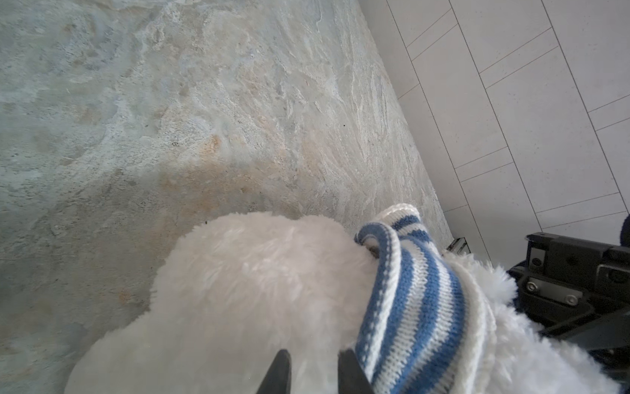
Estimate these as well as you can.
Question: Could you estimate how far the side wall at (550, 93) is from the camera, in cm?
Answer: 55.0

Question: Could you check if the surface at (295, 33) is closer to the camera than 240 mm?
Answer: no

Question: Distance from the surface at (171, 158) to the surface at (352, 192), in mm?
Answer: 281

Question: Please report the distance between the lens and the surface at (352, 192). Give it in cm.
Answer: 44.3

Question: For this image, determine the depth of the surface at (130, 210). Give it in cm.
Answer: 22.4

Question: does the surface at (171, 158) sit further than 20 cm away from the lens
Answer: yes

